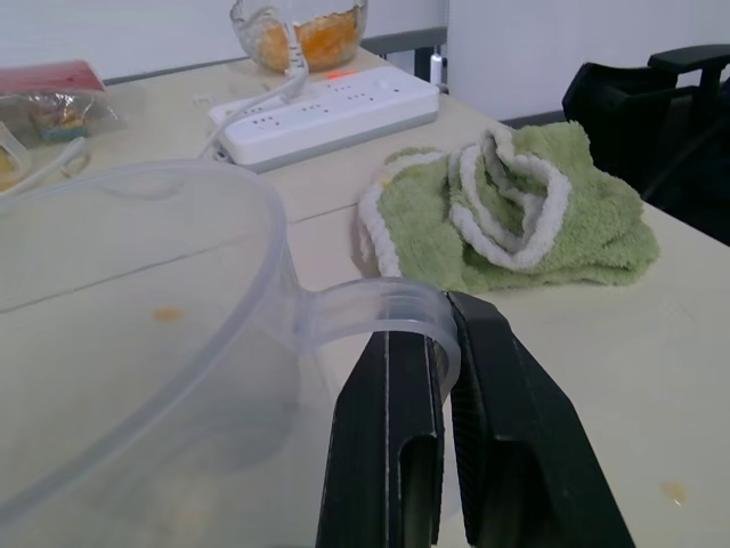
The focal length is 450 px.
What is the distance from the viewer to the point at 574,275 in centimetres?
22.4

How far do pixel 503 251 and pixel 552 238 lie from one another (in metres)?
0.02

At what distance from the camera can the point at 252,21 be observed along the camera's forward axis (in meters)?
0.51

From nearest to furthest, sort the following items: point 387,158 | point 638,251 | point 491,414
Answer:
point 491,414 → point 638,251 → point 387,158

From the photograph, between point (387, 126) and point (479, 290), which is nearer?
point (479, 290)

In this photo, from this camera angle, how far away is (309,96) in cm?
37.9

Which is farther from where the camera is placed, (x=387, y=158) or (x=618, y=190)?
(x=387, y=158)

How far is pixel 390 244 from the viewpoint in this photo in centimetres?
23.8

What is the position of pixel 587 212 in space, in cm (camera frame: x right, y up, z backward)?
(10.5, 3.0, -21.2)

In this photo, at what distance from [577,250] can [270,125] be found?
24.8 cm

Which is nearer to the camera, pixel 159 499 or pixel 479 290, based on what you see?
pixel 159 499

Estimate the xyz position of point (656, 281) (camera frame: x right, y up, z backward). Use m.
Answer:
(0.148, -0.002, -0.228)

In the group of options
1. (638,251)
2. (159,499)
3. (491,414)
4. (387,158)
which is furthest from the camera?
(387,158)

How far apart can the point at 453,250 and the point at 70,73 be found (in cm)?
49.4

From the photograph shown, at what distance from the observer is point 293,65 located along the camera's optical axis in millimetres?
412

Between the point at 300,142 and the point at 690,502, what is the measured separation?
1.022 feet

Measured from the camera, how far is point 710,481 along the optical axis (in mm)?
152

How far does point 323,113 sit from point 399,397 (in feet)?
1.12

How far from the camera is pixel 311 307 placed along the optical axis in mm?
87

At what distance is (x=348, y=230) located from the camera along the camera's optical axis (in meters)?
0.27

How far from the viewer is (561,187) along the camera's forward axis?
211 mm

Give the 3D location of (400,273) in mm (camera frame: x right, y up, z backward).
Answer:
(19, 1, -224)

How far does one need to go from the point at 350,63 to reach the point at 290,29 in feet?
0.24
